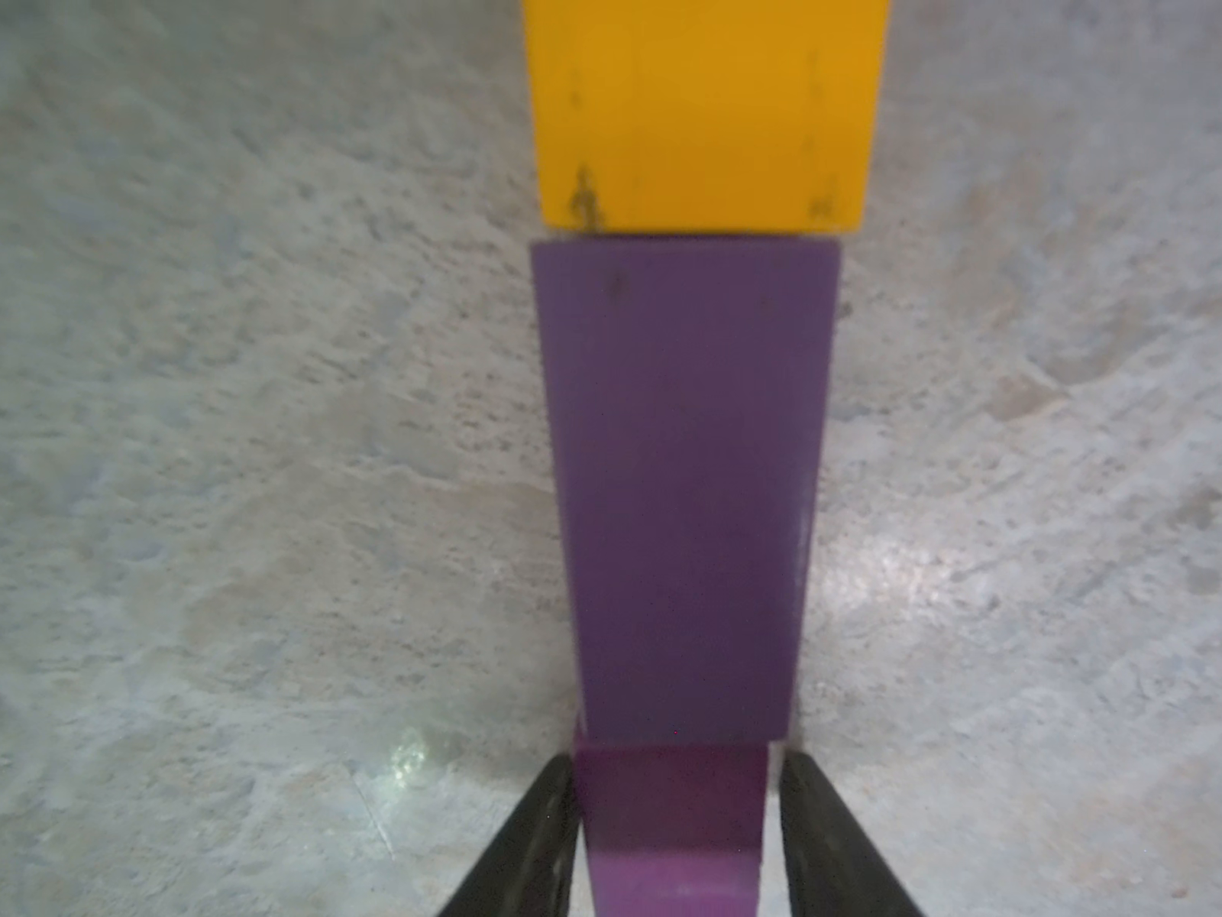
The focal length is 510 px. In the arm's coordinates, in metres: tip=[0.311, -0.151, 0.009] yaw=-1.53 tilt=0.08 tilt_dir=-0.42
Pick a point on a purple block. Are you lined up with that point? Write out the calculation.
Purple block: pixel (671, 804)
Where the gripper would land: (685, 772)
Offset right in the image ≈ -0.003 m
Offset up in the image ≈ 0.011 m, ignoring height (the point only appears below the landing spot because of the viewpoint)
Image right, in the arm's axes = (cos(yaw), sin(yaw)) = (cos(-1.53), sin(-1.53)) = (0.041, -0.999)
Image up, in the arm's axes = (-sin(yaw), cos(yaw)) = (0.999, 0.041)
Move = offset right · image right + offset up · image up = -0.003 · (0.041, -0.999) + 0.011 · (0.999, 0.041) = (0.011, 0.003) m
Target = tip + move = (0.311, -0.151) + (0.011, 0.003) = (0.322, -0.148) m
Distance to move = √(0.011² + 0.003²) = 0.011 m
Lined up (within 0.02 m)? 0.011 < 0.02, so yes
